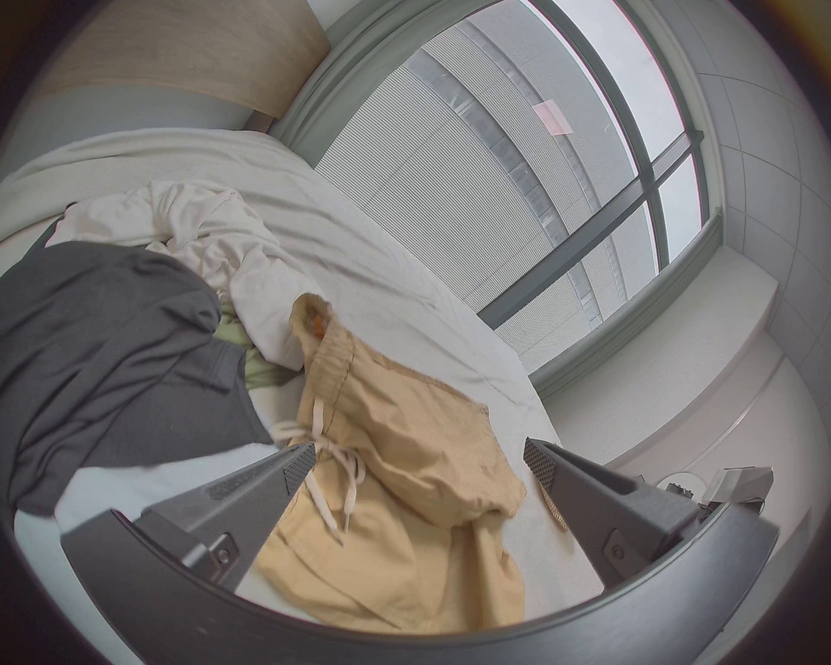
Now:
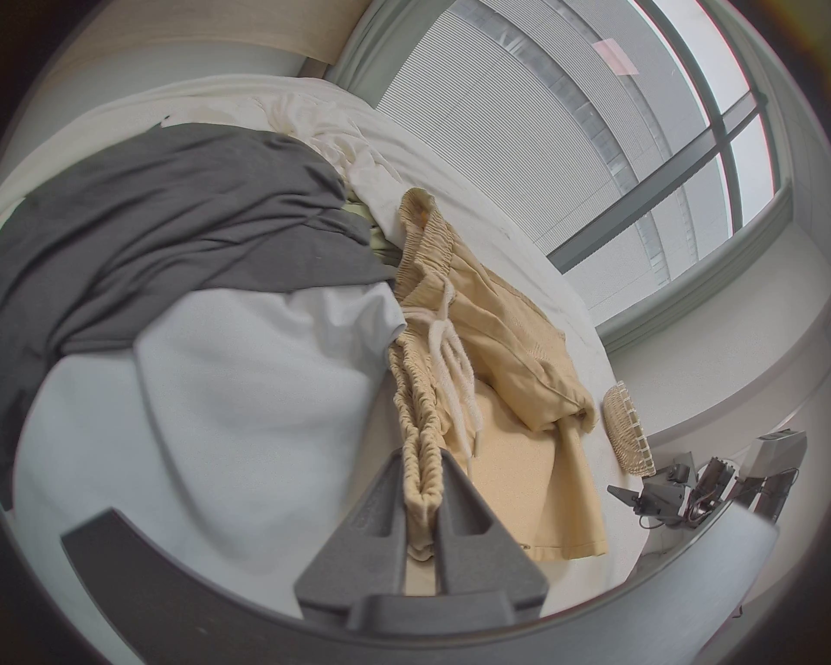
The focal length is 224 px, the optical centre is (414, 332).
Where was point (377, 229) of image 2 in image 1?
[254, 351]
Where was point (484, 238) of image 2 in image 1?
[400, 319]
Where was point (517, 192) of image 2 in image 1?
[448, 254]
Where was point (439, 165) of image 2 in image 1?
[367, 233]
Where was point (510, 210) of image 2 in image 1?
[442, 271]
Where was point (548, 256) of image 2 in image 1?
[480, 313]
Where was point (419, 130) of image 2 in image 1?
[355, 192]
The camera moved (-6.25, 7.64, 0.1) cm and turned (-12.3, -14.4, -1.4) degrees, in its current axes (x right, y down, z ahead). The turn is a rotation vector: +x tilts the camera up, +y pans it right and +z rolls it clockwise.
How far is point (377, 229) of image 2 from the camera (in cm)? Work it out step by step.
In image 1: (254, 351)
Lens distortion: too large to triangulate
Depth ≈ 21.6 cm
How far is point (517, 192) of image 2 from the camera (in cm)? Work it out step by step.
In image 1: (448, 254)
Lens distortion: too large to triangulate
Depth ≈ 102.8 cm
